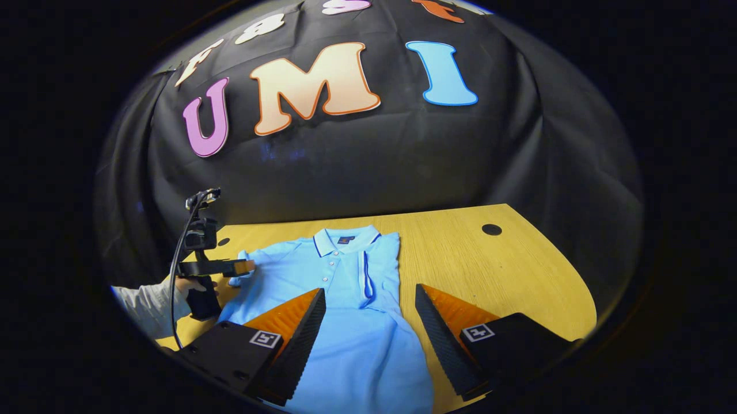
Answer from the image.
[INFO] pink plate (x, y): No pink plate visible.
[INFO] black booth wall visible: YES.
